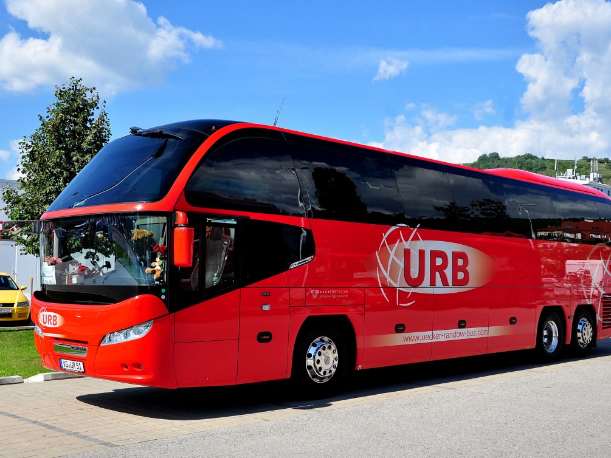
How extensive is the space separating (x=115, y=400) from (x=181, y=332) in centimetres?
213

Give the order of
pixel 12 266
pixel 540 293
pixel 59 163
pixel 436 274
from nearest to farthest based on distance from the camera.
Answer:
1. pixel 436 274
2. pixel 540 293
3. pixel 59 163
4. pixel 12 266

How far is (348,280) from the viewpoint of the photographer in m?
10.2

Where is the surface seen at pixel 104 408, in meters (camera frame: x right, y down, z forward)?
(-2.50, 2.24, 8.90)

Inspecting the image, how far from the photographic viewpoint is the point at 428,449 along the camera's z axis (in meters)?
6.87

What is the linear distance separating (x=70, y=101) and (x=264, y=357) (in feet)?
40.3

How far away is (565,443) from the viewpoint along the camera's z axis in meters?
7.17

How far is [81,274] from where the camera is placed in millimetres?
8705

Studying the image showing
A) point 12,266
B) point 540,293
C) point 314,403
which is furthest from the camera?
point 12,266

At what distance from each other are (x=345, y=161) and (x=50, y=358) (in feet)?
16.2

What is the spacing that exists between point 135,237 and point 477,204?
7.20 meters

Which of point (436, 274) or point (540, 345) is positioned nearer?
point (436, 274)

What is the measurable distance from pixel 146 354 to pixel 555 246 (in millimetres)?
10110

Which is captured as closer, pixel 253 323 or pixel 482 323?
pixel 253 323

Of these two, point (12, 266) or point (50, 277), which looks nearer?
point (50, 277)

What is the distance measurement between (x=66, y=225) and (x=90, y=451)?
3321 millimetres

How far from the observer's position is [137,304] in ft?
26.4

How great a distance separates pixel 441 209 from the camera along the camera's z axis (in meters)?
12.2

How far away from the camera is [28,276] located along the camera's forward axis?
134ft

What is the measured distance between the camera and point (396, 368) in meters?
14.1

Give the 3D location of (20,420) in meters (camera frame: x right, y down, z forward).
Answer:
(-3.17, 2.14, 7.98)

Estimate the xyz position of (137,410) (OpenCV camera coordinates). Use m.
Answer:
(-2.08, 2.26, 8.86)

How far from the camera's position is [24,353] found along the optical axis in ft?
45.7
